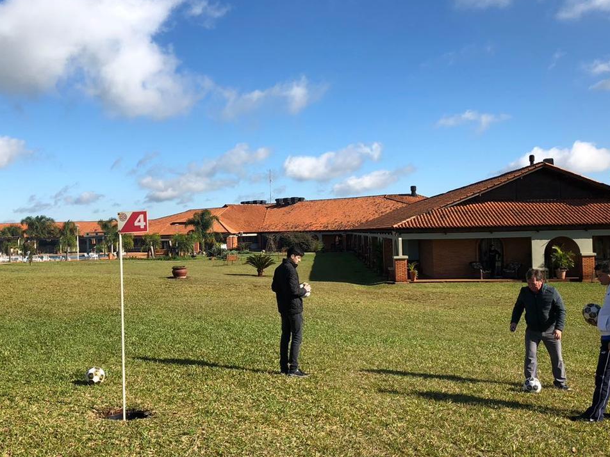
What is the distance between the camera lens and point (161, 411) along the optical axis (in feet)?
20.2

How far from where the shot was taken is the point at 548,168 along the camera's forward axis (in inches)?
1100

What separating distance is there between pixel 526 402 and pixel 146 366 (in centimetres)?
556

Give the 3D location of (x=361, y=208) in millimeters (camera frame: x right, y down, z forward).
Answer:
(6720, -2351, 63444)

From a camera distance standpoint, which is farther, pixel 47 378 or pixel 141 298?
pixel 141 298

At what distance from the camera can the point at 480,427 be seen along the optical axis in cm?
581

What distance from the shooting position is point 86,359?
8.77 meters

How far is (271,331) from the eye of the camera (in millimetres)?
11687

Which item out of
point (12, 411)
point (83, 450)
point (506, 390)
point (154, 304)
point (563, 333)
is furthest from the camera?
point (154, 304)

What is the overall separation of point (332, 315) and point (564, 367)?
23.4 ft

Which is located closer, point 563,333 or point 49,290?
point 563,333

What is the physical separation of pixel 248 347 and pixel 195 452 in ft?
16.2

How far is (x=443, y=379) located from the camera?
310 inches

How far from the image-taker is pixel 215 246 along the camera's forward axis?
50964 millimetres

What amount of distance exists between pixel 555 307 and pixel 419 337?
15.1ft

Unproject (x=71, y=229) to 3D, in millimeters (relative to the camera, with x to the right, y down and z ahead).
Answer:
(-33570, 159, 73462)

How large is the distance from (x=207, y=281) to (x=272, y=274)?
7166 millimetres

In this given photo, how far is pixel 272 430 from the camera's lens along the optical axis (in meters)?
5.55

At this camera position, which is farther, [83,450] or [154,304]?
[154,304]

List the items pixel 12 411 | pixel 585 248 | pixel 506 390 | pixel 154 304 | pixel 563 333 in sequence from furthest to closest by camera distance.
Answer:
pixel 585 248 → pixel 154 304 → pixel 563 333 → pixel 506 390 → pixel 12 411

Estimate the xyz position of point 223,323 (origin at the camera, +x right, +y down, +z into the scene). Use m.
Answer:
(-1.99, 2.31, 12.59)

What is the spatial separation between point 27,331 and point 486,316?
460 inches

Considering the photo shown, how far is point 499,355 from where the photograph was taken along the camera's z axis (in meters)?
9.67
